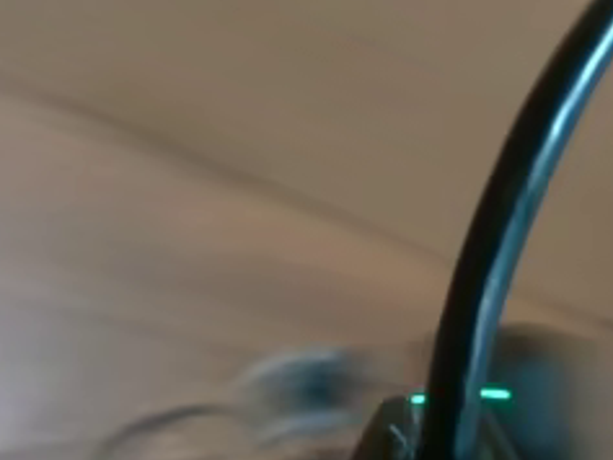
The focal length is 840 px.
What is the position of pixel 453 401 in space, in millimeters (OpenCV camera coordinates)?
(15, 17, 87)

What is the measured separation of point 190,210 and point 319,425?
0.372 m

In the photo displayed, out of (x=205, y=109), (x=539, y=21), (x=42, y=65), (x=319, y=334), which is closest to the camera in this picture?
(x=539, y=21)

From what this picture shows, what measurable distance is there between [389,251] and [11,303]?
413 mm

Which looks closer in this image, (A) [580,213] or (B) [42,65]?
(B) [42,65]

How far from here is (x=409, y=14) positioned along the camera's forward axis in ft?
2.005

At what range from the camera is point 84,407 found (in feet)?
2.103

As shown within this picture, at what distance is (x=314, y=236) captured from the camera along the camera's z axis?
85.6cm

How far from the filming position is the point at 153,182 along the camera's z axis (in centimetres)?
75.3

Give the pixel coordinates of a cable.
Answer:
[523, 146]

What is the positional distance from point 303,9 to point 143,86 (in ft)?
0.514

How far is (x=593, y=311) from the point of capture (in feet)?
3.748

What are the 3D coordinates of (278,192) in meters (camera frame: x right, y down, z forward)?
(-0.025, -0.038, 0.837)

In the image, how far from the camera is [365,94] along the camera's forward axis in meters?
0.696

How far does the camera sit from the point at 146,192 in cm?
74.4

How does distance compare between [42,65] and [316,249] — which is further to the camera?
[316,249]

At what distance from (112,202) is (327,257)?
229mm

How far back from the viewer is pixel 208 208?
78.2 cm
